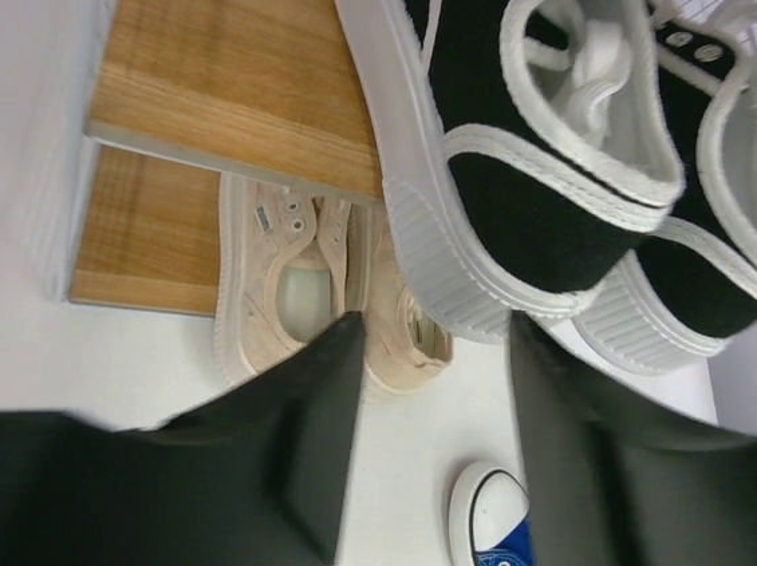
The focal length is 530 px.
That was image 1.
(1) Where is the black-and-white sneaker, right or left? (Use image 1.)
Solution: right
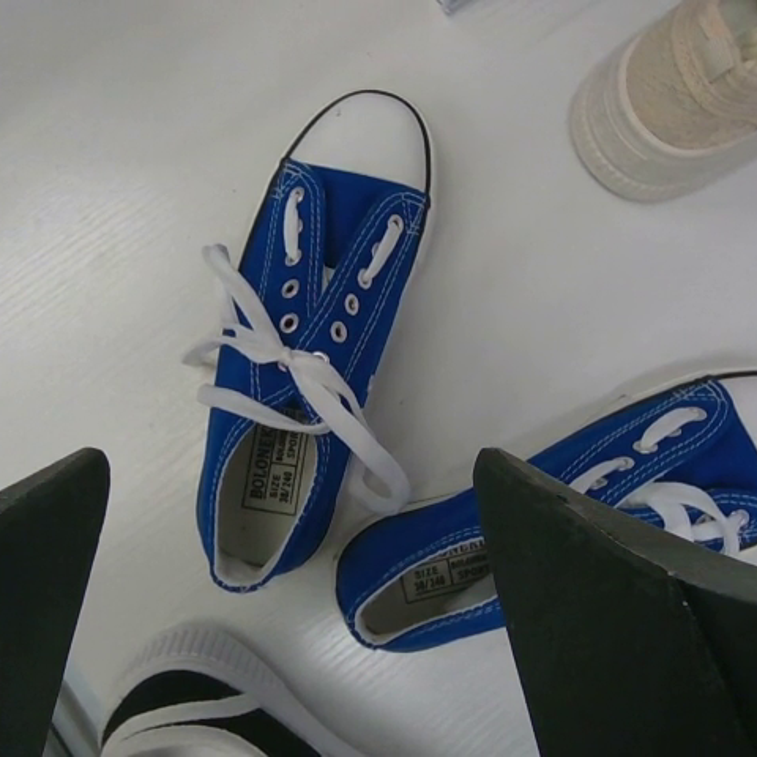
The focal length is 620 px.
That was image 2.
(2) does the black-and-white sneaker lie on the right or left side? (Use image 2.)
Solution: left
